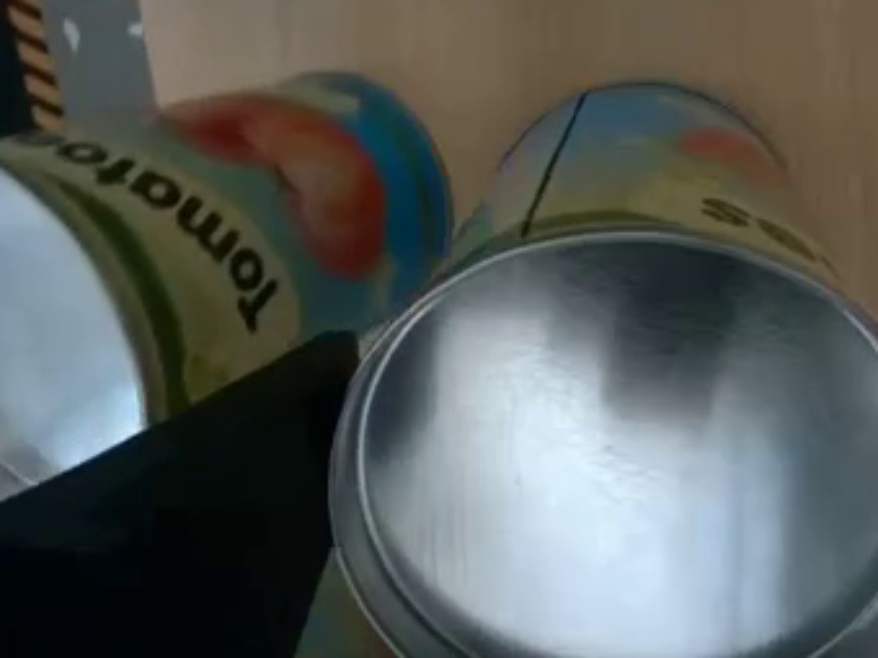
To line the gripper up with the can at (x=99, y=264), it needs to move 7.7 centimeters left.
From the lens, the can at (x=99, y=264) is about 12.0 centimeters away.
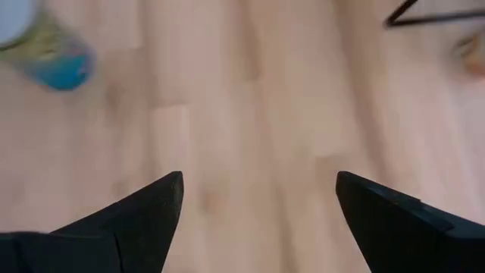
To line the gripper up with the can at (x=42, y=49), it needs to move 18.3 centimeters left.
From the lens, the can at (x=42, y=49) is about 21.2 centimeters away.
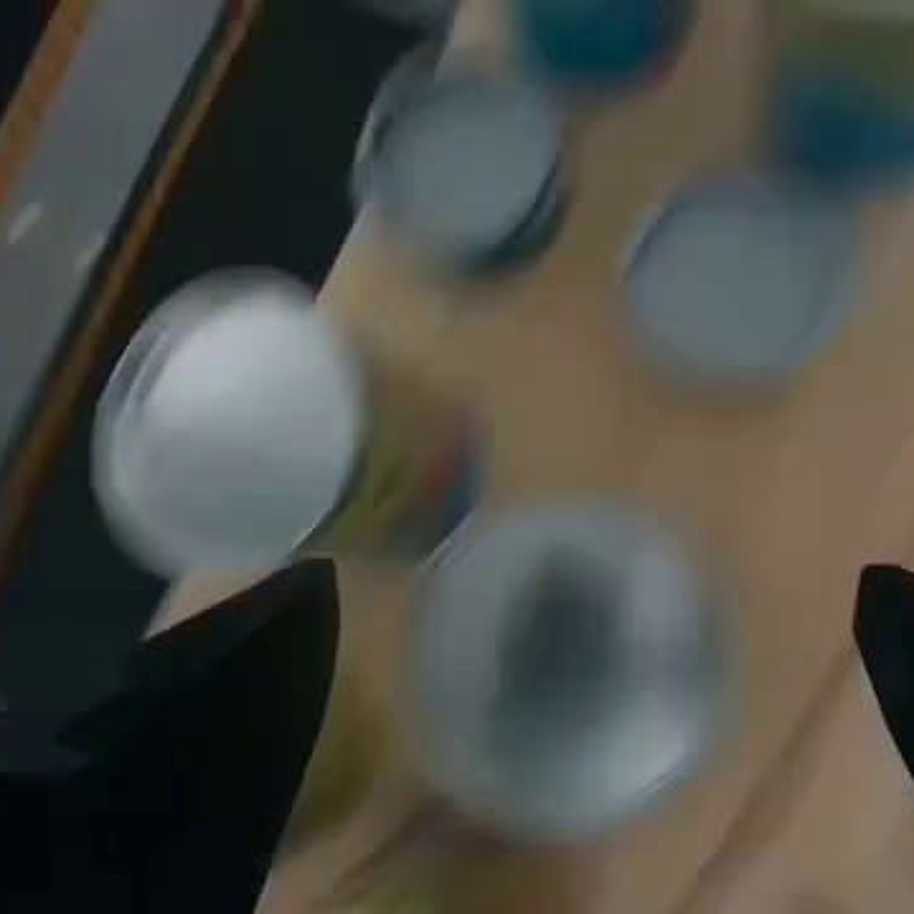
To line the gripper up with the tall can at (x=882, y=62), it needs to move 7.2 centimeters right.
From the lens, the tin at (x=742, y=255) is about 22.7 centimeters away.
